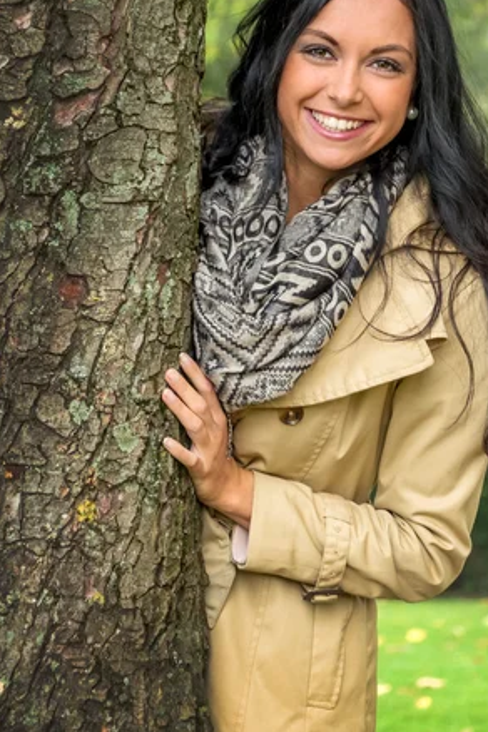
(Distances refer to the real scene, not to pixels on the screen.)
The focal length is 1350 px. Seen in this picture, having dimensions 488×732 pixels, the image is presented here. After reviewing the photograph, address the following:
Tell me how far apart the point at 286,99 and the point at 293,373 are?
609 mm

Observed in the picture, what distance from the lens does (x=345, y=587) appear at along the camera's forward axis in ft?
8.67

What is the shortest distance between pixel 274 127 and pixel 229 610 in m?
1.01

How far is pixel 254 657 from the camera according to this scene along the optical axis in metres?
2.61

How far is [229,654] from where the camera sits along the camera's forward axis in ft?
8.58

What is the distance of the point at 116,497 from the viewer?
231 centimetres

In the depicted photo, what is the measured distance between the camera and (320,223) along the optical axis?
2.69 meters

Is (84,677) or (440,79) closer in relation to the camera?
(84,677)

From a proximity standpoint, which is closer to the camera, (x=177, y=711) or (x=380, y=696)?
(x=177, y=711)

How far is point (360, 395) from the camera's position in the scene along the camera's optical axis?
267cm

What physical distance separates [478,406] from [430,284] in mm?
258

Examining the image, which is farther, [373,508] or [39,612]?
[373,508]

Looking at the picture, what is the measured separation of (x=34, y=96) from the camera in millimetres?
2189

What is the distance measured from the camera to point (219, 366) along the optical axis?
8.20 feet

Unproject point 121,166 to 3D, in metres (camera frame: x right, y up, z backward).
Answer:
(-0.21, 0.34, -2.27)

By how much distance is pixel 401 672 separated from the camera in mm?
7301

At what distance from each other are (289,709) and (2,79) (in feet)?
4.27

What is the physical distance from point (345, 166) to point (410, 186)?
6.3 inches

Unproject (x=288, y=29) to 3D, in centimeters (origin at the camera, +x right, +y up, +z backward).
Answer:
(9, 70, -280)

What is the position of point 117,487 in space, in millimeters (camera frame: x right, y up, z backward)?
(-216, -208, -2308)

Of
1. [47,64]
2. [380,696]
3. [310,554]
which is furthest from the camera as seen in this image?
[380,696]

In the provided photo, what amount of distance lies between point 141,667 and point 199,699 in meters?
0.19

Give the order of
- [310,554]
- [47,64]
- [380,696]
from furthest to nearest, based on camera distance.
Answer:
[380,696] > [310,554] > [47,64]
